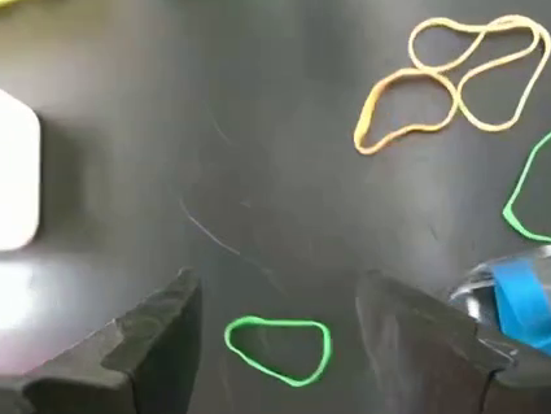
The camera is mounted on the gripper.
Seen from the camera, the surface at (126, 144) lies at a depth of 0.325 m.
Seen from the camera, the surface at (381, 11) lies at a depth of 0.292 m.
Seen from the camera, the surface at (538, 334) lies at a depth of 0.206 m.
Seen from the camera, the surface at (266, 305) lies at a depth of 0.282 m.
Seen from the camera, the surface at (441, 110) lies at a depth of 0.274 m.
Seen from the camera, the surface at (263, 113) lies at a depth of 0.301 m.
